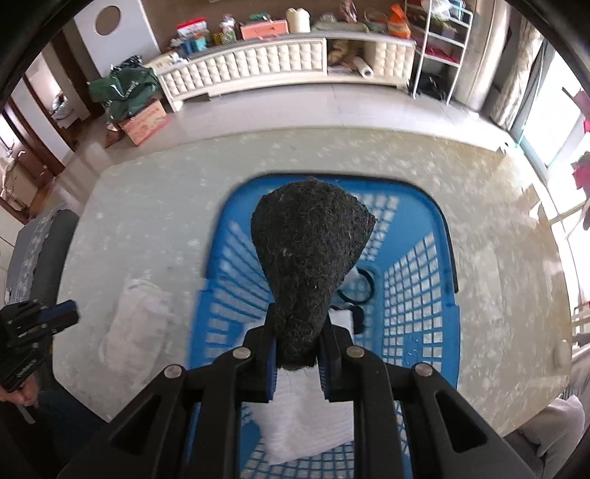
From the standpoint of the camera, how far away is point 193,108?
1199 millimetres

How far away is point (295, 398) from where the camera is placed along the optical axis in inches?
5.08

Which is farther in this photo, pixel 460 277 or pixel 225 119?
pixel 225 119

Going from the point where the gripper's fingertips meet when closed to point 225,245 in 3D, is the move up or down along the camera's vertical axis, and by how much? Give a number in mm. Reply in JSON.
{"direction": "up", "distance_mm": 40}

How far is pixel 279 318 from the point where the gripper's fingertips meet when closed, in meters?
0.046

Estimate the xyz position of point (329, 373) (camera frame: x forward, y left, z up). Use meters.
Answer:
(0.069, -0.011, -0.042)

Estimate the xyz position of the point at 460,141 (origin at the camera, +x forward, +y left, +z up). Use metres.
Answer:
(0.343, -0.342, 0.230)

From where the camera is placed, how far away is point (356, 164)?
324 mm

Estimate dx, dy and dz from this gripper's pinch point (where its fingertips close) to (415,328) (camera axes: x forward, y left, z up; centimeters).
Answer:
(3.0, -9.5, -2.7)

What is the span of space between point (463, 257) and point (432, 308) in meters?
0.172

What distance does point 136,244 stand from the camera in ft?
0.982

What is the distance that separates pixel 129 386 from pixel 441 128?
1.614m

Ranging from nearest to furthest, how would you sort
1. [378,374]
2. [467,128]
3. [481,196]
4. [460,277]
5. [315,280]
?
1. [378,374]
2. [315,280]
3. [460,277]
4. [481,196]
5. [467,128]

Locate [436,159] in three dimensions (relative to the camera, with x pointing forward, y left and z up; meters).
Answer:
(0.323, -0.247, 0.161)

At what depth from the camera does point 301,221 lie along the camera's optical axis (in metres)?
0.093

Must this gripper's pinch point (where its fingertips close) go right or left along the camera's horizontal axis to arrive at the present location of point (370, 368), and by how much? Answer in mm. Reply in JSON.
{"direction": "right", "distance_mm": 23}

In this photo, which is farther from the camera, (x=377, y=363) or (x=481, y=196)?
(x=481, y=196)

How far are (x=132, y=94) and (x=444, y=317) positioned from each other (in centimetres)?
172.5

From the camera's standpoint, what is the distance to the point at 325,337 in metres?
0.085

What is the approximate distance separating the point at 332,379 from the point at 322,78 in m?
1.551

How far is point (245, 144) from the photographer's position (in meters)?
0.363

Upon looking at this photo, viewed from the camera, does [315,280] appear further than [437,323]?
No

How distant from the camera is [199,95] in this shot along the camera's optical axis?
48.72 inches

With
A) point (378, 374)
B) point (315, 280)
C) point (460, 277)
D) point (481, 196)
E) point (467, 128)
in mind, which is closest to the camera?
point (378, 374)

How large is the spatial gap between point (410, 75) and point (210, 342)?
5.559 ft

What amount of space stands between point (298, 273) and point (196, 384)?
0.183ft

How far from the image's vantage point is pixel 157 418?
4.1 centimetres
